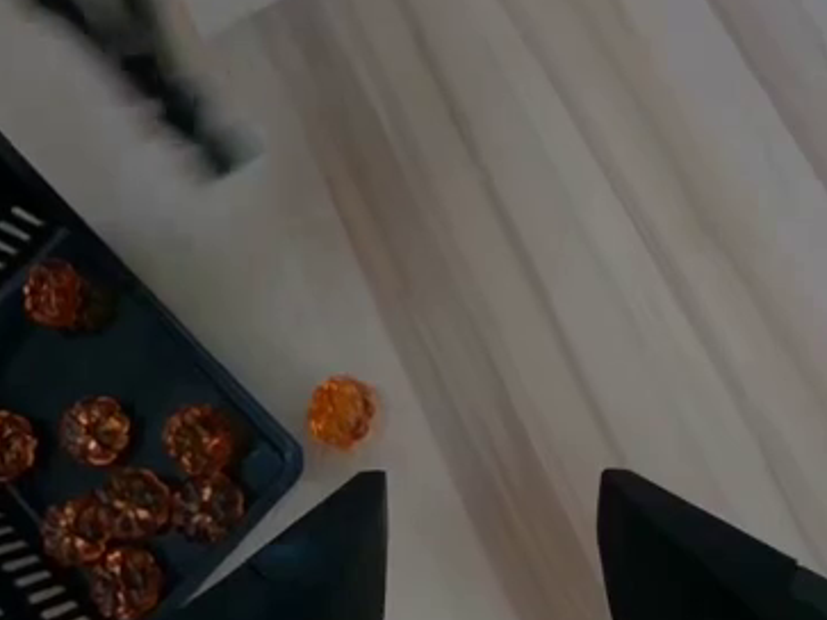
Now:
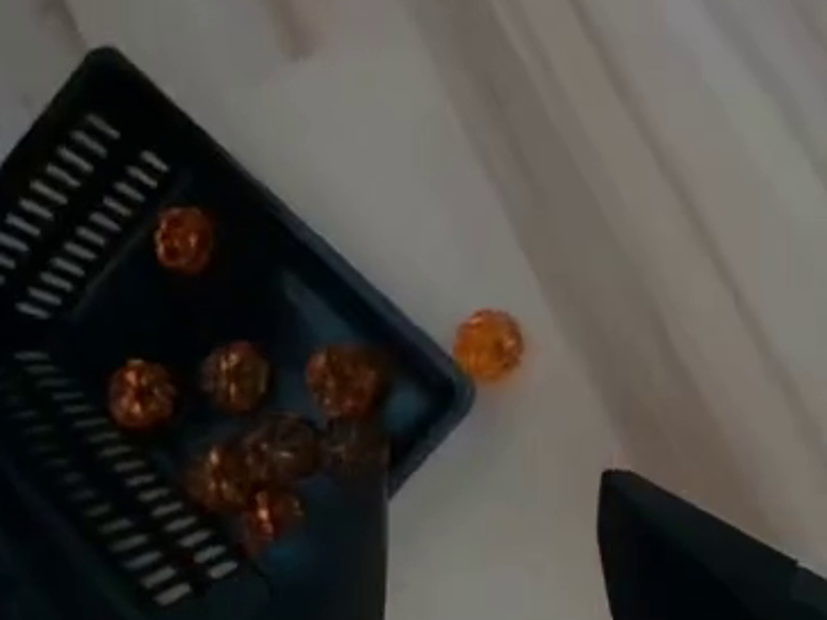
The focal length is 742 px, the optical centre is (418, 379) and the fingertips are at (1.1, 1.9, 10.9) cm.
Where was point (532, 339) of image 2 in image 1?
[381, 406]
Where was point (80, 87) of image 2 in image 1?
out of view
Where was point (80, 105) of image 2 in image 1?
out of view
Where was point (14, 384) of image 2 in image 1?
out of view
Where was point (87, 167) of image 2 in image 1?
out of view
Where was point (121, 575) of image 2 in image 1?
out of view
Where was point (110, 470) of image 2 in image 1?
out of view
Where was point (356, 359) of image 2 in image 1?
[213, 420]
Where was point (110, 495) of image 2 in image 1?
out of view
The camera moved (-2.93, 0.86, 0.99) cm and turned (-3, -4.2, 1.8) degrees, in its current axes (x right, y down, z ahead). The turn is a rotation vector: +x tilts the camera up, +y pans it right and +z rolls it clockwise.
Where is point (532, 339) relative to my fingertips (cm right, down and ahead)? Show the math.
Same point in image 1: (381, 406)
Lens distortion: small
Without the rotation = (381, 406) rotated by (3, 4.2, -1.8) degrees = (436, 367)
Parallax in x = 436 - 532 = -96 px
Pixels from centre = 436 - 418 = 18 px
Depth = (focal length * move right - pixels from centre * move ahead) / parallax = (742 * (-2.93) - 18 * 0.99) / (-96) = (-2174.06 - 17.82) / (-96) = -2191.88 / (-96) = 22.8 cm
Right of the camera = (x - centre x) * depth / focal length = (532 - 418) * 22.8 / 742 = 3.5 cm
Down from the camera = (y - centre y) * depth / focal length = (339 - 379) * 22.8 / 742 = -1.2 cm
Offset = (right, down, depth) - fingertips = (3.5, -1.2, 22.8) - (1.1, 1.9, 10.9) = (2.4, -3.1, 11.9) cm
Between the fingers? no
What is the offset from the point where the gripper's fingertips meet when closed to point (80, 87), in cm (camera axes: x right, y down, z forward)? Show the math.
Same point in image 1: out of view, so can't triangulate
Depth: about 21.3 cm
Right of the camera: about -9.8 cm
Down from the camera: about -8.5 cm
Offset = (right, down, depth) - fingertips = (-9.8, -8.5, 21.3) - (1.1, 1.9, 10.9) = (-10.9, -10.4, 10.4) cm
Between the fingers? no
